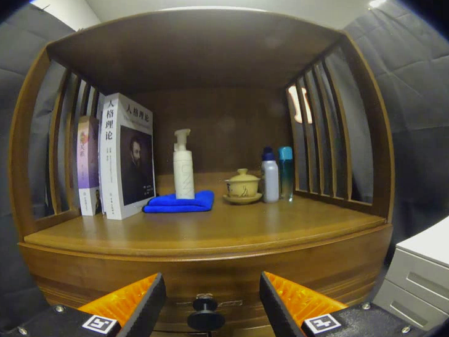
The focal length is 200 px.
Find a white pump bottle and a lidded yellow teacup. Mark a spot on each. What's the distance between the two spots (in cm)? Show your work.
White pump bottle: pixel (182, 167), depth ≈ 53.8 cm
Lidded yellow teacup: pixel (243, 186), depth ≈ 49.7 cm
Difference across the image ≈ 16.9 cm
Depth difference = 53.8 − 49.7 = 4.1 cm
Distance = √(difference across the image² + depth difference²) = √(16.9² + 4.1²) = 17.4 cm
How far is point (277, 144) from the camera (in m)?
0.660
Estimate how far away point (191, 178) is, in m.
0.547
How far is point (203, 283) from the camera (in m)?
0.187
